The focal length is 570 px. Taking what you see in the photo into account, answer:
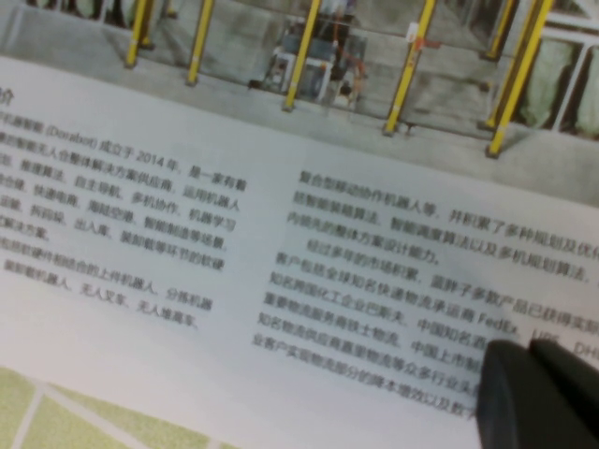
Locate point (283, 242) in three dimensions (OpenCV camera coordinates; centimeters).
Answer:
(-0.4, 0.1, 13.7)

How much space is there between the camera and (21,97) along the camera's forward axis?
153 mm

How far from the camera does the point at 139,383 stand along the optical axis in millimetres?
144

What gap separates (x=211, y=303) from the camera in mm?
140

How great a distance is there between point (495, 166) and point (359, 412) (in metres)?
0.065

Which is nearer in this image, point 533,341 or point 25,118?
point 533,341

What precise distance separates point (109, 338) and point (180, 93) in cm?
6.5

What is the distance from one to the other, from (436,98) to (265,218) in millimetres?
49

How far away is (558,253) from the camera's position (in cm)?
12.6

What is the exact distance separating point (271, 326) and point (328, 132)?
49 mm

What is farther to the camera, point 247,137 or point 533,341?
point 247,137

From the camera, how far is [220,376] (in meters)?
0.140

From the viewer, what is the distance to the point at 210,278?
14.1 centimetres

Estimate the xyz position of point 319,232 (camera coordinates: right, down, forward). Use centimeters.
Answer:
(0.5, -0.1, 13.6)

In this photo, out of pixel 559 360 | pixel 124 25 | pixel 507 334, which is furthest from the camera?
pixel 124 25

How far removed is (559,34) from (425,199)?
0.153 ft

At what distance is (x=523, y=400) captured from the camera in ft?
0.303

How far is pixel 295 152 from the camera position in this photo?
138 mm

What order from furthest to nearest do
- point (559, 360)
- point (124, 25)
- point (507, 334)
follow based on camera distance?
1. point (124, 25)
2. point (507, 334)
3. point (559, 360)

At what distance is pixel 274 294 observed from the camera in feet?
0.451

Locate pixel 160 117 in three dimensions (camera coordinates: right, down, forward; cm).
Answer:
(-3.5, -3.0, 14.5)
